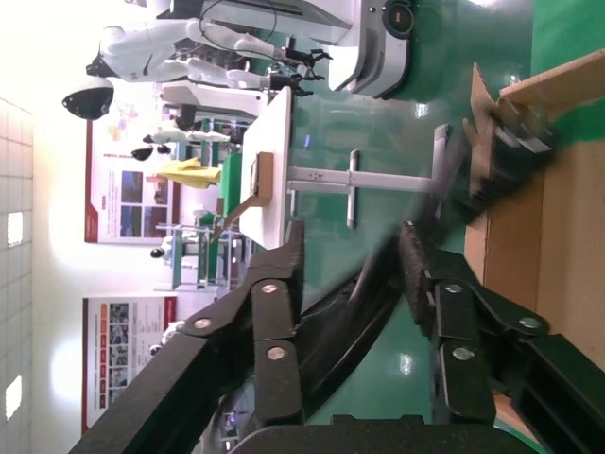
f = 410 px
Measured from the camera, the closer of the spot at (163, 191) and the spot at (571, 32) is the spot at (571, 32).
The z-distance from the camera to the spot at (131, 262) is 188.7 inches.
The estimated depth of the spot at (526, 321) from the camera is 4.1 inches.
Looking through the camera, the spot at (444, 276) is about 4.9 inches away.
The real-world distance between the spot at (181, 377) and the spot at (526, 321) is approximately 3.4 inches.
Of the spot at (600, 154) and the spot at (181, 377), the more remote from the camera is the spot at (600, 154).
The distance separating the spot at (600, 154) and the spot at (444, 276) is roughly 9.5 inches.
